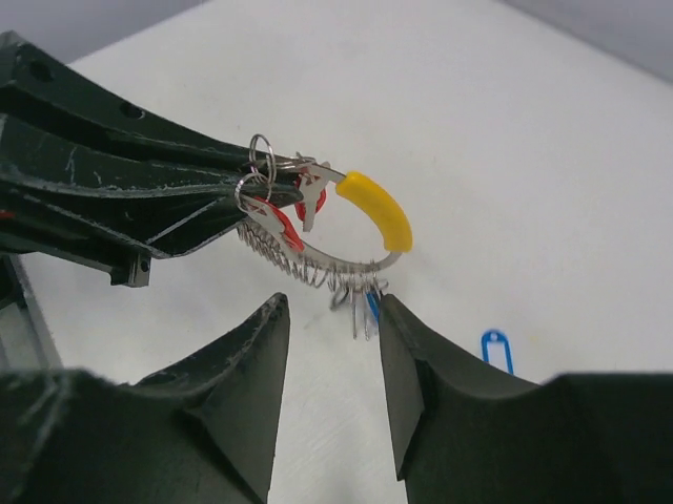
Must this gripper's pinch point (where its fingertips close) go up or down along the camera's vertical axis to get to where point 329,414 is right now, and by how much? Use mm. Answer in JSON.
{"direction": "down", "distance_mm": 108}

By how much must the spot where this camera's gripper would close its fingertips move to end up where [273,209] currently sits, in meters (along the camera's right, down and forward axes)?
(-0.030, -0.040, 0.052)

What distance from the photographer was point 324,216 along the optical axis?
420 mm

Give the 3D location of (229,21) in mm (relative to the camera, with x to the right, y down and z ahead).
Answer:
(-167, -360, 625)

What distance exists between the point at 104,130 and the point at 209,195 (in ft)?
0.162

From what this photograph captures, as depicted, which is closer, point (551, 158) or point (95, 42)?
point (551, 158)

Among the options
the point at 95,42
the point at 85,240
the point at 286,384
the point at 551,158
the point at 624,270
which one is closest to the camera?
the point at 85,240

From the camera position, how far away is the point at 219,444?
0.061 meters

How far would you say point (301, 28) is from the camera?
1.969 ft

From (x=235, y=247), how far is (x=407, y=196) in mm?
183

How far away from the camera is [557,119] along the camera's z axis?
465 millimetres

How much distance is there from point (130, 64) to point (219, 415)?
66.7 centimetres

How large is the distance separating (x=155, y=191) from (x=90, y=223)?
0.102ft

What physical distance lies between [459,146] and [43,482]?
473 mm

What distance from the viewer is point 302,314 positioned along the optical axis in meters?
0.366

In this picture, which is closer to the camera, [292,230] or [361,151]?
[292,230]

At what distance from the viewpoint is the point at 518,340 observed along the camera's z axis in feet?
1.111

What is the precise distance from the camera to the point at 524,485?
0.044 meters

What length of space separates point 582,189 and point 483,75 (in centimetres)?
20.1

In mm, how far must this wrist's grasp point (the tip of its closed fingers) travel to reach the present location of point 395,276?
235

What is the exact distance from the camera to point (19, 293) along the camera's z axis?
0.399 metres

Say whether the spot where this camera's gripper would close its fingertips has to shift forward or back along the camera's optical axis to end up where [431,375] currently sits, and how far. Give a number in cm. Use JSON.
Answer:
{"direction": "back", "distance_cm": 7.2}

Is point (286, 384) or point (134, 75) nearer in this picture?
point (286, 384)

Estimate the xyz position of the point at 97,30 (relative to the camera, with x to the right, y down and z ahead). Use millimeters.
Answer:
(-380, -354, 639)

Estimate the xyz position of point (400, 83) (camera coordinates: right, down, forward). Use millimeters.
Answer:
(79, -218, 518)

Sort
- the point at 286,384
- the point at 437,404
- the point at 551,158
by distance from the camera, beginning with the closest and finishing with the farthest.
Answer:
the point at 437,404 → the point at 286,384 → the point at 551,158

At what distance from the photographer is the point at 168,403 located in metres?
0.044
